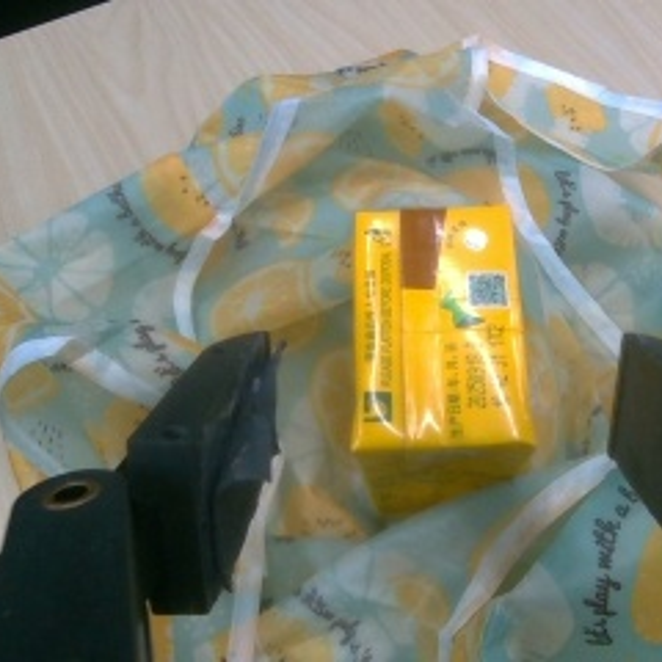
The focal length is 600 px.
<question>Edge to edge, how wide is the yellow drink carton at (442, 337)? Reply in plain English.</question>
<answer>Approximately 3.8 cm.</answer>
<question>What is the real-world size of the yellow drink carton at (442, 337) at its longest? Reply in plain English.</question>
<answer>close to 7.2 cm</answer>
<question>Find the distance between the yellow drink carton at (442, 337) and the camera. Reply in plain English.</question>
<answer>Depth: 13.5 cm.</answer>
